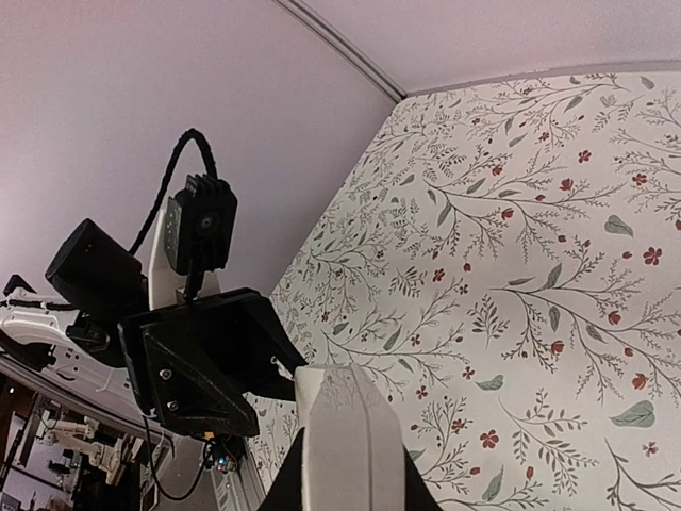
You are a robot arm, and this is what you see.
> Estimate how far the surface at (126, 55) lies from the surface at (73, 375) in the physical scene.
Close to 58.6 cm.
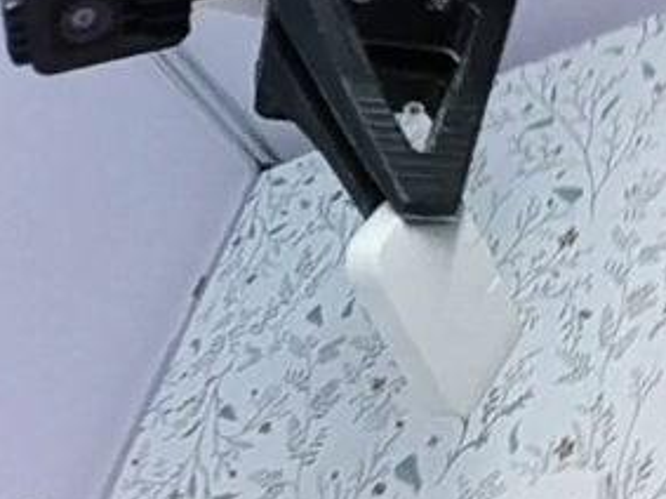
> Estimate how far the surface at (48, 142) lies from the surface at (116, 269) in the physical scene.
Close to 15.6 cm.
